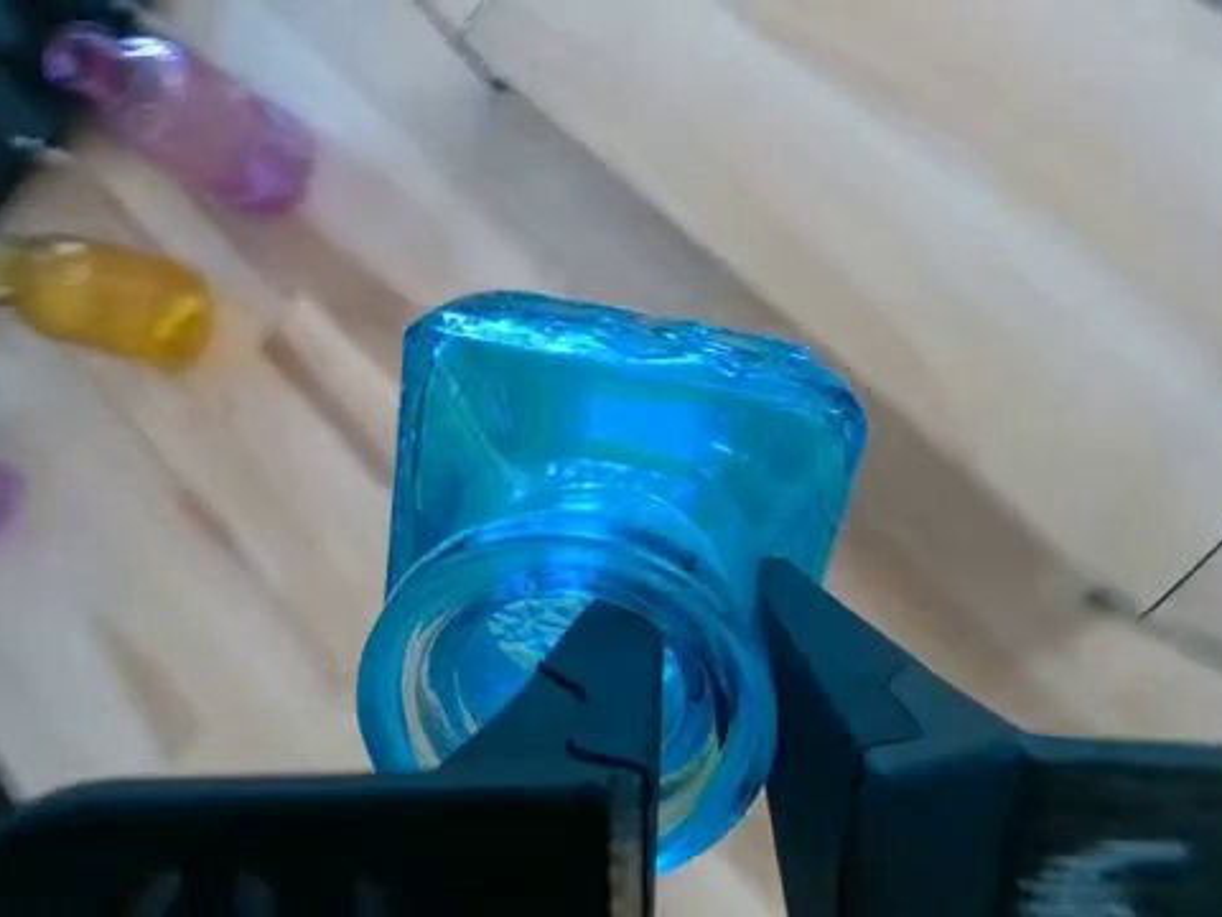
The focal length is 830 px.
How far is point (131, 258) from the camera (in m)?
0.455
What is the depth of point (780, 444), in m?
0.113
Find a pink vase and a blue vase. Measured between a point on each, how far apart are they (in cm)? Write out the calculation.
Pink vase: at (174, 105), depth: about 40.3 cm
Blue vase: at (632, 444), depth: about 11.3 cm
Offset across the image: about 28.1 cm
Depth offset = 40.3 - 11.3 = 29.0 cm
Total distance = sqrt(offset across the image^2 + depth offset^2) = sqrt(28.1^2 + 29.0^2) = 40.4 cm
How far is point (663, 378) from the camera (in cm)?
11.1
